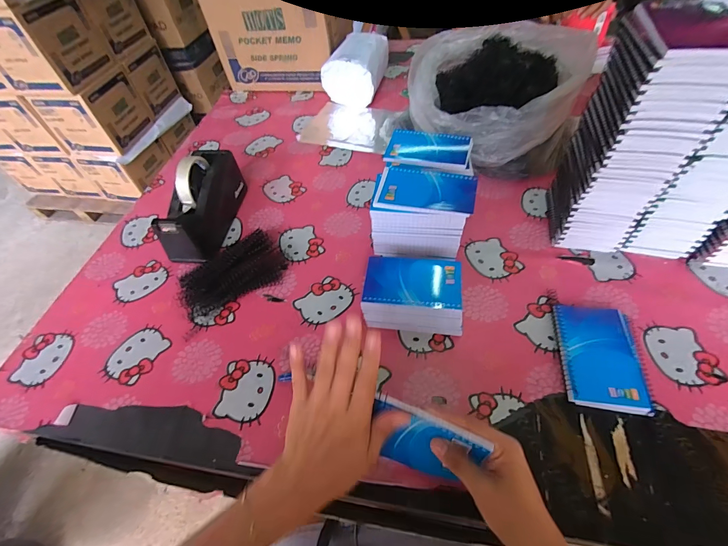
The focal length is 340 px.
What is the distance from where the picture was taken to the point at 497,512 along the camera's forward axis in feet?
0.979

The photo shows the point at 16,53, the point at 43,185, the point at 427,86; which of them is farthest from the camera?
the point at 43,185

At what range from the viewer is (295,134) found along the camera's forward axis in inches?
32.27

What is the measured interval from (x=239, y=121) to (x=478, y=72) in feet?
1.930

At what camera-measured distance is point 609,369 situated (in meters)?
0.418

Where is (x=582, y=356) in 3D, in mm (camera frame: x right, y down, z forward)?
(272, 104, 428)

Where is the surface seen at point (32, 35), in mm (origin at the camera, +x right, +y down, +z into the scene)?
(-1337, -958, 1384)

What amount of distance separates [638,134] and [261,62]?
0.884 metres

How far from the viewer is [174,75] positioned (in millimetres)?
2142

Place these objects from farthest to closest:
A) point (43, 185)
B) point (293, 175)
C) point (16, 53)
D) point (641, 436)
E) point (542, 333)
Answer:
point (43, 185), point (16, 53), point (293, 175), point (542, 333), point (641, 436)

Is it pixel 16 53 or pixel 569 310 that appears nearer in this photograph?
pixel 569 310

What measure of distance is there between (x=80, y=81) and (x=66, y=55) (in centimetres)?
10.1

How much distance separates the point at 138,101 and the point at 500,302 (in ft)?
7.166

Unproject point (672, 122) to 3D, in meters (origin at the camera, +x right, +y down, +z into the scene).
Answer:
(0.337, -0.164, 0.376)

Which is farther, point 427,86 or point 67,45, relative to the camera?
point 67,45

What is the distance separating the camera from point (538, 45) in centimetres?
69.7

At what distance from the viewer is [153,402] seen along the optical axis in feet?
1.467

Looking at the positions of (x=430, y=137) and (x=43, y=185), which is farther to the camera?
(x=43, y=185)

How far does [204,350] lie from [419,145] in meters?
0.462

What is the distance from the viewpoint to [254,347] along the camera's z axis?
48.3 cm

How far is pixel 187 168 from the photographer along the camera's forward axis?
1.831 feet

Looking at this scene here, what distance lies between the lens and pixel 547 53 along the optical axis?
0.687 metres

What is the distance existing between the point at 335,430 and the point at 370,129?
0.769m
